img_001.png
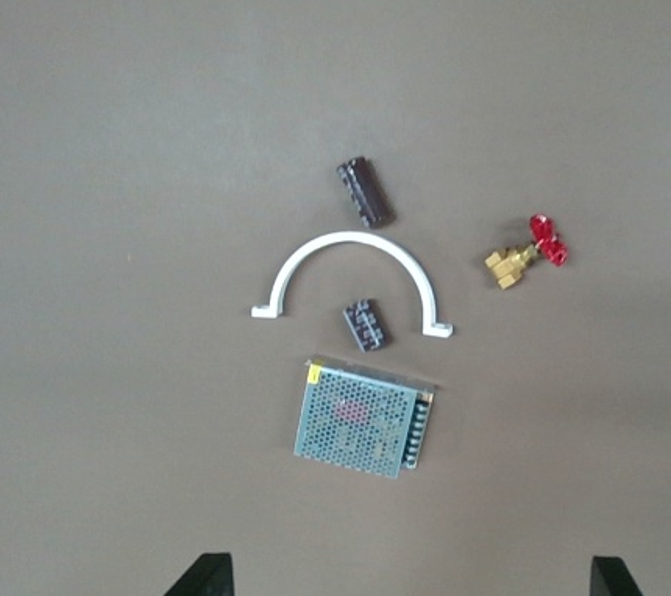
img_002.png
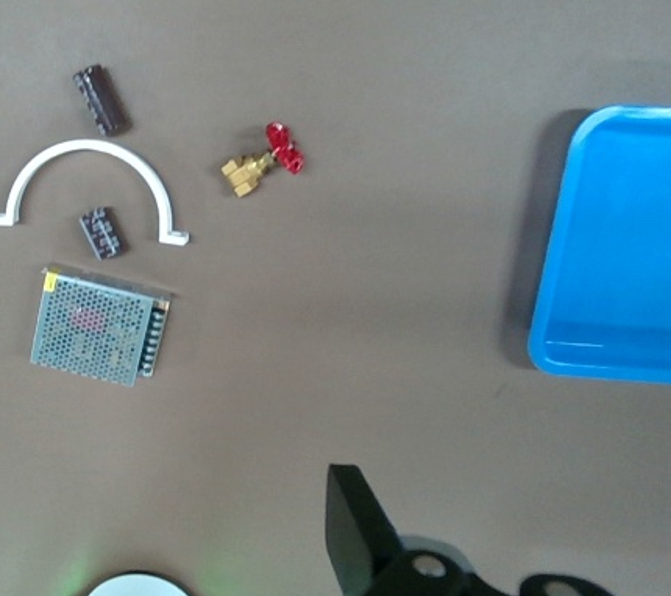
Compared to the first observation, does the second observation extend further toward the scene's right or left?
right

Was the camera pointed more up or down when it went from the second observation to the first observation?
up

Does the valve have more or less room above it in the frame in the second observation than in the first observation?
less

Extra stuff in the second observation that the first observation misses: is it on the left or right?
right

